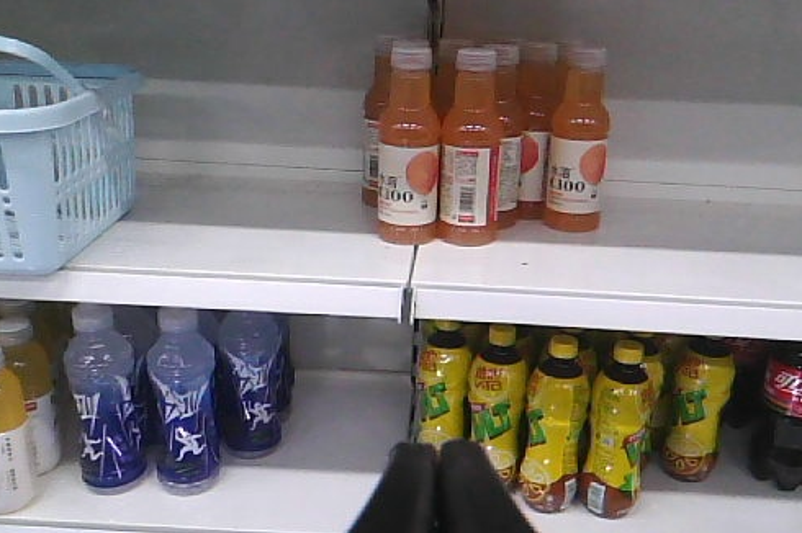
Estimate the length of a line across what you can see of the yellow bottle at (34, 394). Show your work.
Physical size ≈ 18.0 cm
Edges: (10, 318), (56, 463)
Size in the image = √((56 − 10)² + (463 − 318)²) = 152 px
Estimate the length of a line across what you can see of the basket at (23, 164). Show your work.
Physical size ≈ 19.8 cm
Edges: (21, 274), (27, 45)
Size in the image = √((27 − 21)² + (274 − 45)²) = 229 px
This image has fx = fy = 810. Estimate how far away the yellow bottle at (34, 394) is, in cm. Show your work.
Distance = focal length × physical size ÷ size in the image = 810 × 18.0 ÷ 152 = 95.9 cm
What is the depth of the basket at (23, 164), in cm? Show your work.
Distance = focal length × physical size ÷ size in the image = 810 × 19.8 ÷ 229 = 70.0 cm
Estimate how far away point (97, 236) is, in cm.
83.3
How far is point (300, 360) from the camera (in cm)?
119.3
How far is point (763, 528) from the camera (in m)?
0.91
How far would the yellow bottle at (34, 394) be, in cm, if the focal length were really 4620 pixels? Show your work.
Distance = focal length × physical size ÷ size in the image = 4620 × 18.0 ÷ 152 = 547.1 cm
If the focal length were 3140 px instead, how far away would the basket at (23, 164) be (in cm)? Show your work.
Distance = focal length × physical size ÷ size in the image = 3140 × 19.8 ÷ 229 = 271.5 cm
